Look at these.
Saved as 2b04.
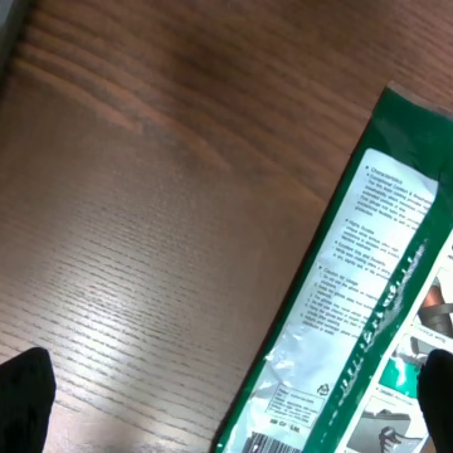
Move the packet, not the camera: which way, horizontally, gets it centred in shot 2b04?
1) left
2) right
1)
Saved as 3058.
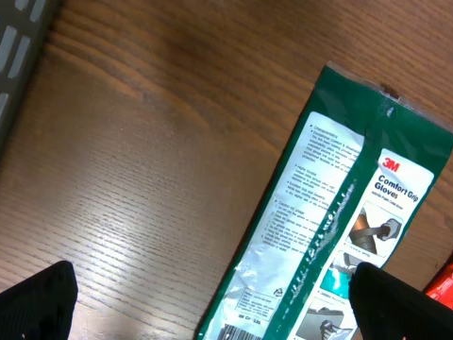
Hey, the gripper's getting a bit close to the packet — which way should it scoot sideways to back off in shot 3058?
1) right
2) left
2)
